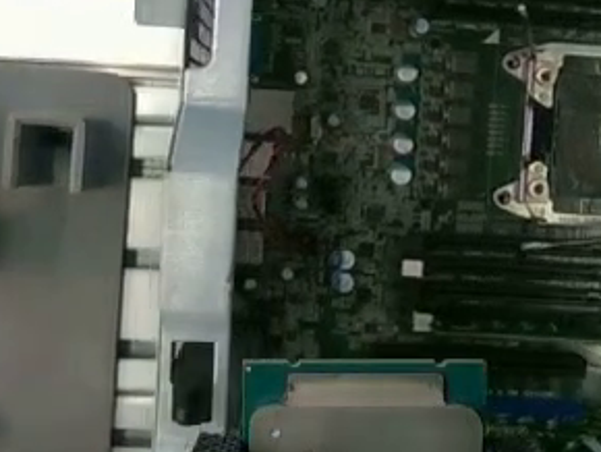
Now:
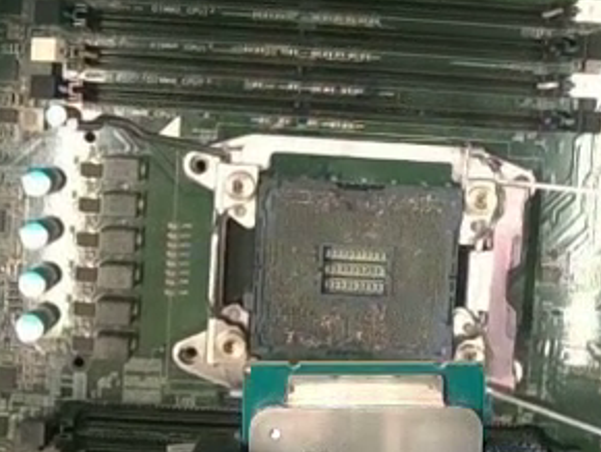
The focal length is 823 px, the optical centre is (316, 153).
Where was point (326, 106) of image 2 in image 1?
[599, 23]
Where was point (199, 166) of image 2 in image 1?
[512, 64]
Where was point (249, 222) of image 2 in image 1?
[548, 103]
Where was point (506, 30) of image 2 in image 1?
out of view
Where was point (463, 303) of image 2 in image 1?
out of view
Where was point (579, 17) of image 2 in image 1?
out of view
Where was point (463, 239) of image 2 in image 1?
out of view
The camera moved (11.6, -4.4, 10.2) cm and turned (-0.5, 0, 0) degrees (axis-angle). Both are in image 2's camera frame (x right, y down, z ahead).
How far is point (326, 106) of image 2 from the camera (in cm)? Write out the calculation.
In image 1: (599, 23)
Lens distortion: small
Corrected for the turn = (599, 23) rotated by (0.5, 0, 0) degrees = (599, 16)
Parallax in x = 599 - 326 = 273 px
Pixels from centre = 599 - 316 = 283 px
Depth = (focal length · move right - pixels from centre · move ahead) / parallax = (823 · 11.6 - 283 · 10.2) / 273 = (9546.8 - 2886.6) / 273 = 6660.2 / 273 = 24.4 cm
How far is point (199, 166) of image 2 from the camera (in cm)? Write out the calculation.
In image 1: (512, 64)
Lens distortion: small
Corrected for the turn = (512, 64) rotated by (0.5, 0, 0) degrees = (512, 57)
Parallax in x = 512 - 199 = 313 px
Pixels from centre = 512 - 316 = 196 px
Depth = (focal length · move right - pixels from centre · move ahead) / parallax = (823 · 11.6 - 196 · 10.2) / 313 = (9546.8 - 1999.2) / 313 = 7547.6 / 313 = 24.1 cm
